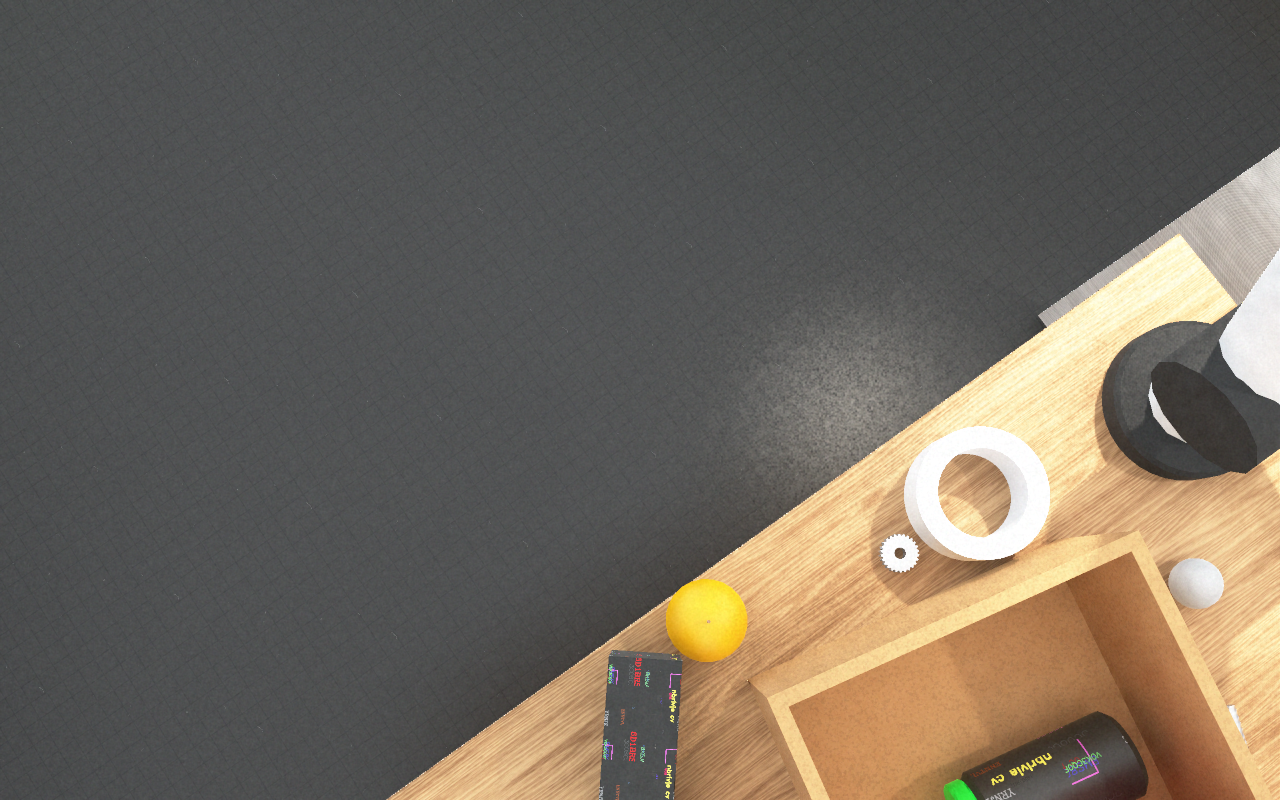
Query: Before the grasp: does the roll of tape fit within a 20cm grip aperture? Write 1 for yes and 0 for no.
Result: 1
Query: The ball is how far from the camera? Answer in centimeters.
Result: approximately 98.7cm
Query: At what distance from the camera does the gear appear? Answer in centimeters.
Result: approximately 102.2cm
